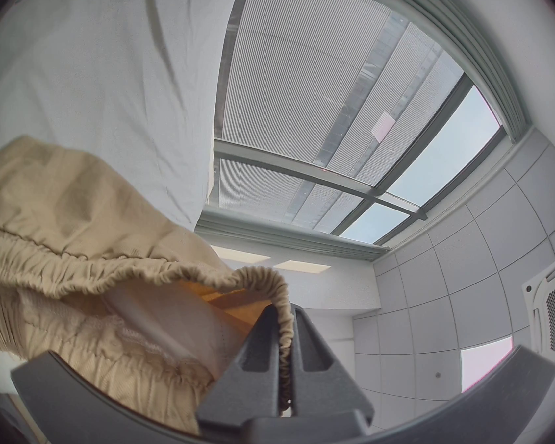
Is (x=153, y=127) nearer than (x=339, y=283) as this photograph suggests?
Yes

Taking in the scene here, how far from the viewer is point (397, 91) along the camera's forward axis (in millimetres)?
863

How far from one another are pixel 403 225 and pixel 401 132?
4.841ft

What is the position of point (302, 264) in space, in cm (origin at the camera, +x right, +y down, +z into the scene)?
(34.1, 58.2, 230.3)

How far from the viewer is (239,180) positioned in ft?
5.103

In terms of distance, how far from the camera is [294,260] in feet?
7.533

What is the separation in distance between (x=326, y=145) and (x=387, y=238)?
191.1 cm

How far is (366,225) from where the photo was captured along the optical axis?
2183 mm

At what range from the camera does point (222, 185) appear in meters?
1.612

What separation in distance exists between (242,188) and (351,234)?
170.0 centimetres

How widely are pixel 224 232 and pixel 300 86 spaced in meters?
1.699

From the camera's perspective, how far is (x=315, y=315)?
2338 millimetres

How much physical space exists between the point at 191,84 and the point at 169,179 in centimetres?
42.7

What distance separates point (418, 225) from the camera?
191.8 centimetres

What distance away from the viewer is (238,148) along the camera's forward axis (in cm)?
135.5

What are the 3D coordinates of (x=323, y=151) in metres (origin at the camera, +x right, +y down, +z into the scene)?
(0.402, -0.610, 1.387)

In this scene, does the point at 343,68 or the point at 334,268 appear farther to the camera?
the point at 334,268

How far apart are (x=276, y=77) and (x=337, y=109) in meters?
0.490

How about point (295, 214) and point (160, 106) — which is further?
point (295, 214)

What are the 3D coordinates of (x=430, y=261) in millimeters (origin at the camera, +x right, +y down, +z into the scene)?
(1869, 497, 1624)

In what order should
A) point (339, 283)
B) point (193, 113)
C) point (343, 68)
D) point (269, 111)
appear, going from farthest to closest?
point (339, 283) → point (269, 111) → point (343, 68) → point (193, 113)

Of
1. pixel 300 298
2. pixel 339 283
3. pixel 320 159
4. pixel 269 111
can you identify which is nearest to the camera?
pixel 269 111

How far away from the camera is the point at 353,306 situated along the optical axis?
7.033 ft
